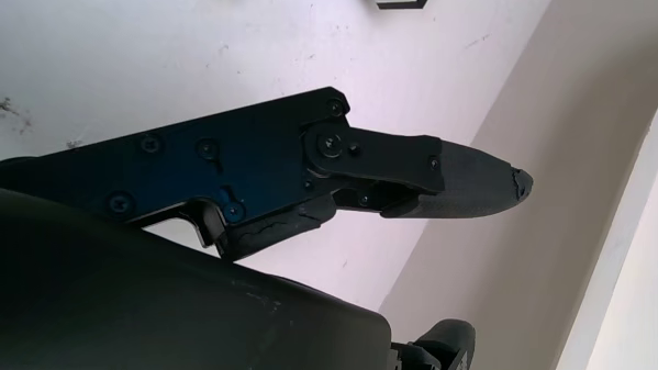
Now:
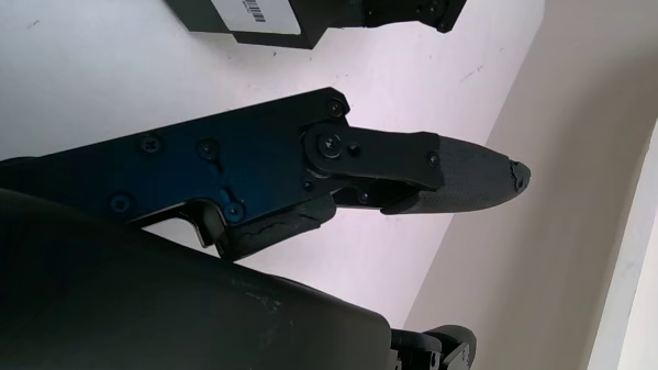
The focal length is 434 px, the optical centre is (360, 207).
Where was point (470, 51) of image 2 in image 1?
[477, 18]
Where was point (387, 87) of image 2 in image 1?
[388, 45]
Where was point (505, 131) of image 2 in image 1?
[507, 106]
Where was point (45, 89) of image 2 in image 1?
[44, 1]
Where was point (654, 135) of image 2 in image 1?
[654, 120]
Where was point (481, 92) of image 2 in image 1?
[485, 63]
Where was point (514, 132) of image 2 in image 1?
[516, 108]
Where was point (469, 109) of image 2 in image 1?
[471, 79]
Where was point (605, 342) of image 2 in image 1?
[584, 317]
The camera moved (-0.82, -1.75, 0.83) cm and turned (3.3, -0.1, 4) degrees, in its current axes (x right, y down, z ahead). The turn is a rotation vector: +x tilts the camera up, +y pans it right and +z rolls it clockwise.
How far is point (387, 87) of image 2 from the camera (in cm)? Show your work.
Match in image 1: (388, 45)
Lens distortion: small
Without the rotation = (388, 45) rotated by (-3.3, 0.1, -4) degrees = (378, 71)
Disparity in y = 71 − 87 = -16 px
Pixels from centre = 71 − 207 = -136 px
Depth = (focal length × move down − pixels from centre × move ahead) / disparity = (434 × (-1.75) − (-136) × 0.83) / (-16) = (-759.5 − (-112.88)) / (-16) = -646.62 / (-16) = 40.4 cm
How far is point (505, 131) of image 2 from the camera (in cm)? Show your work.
Match in image 1: (507, 106)
Lens distortion: small
Without the rotation = (507, 106) rotated by (-3.3, 0.1, -4) degrees = (500, 122)
Disparity in y = 122 − 131 = -9 px, too small to triangulate
Depth by eye ≈ 83.1 cm
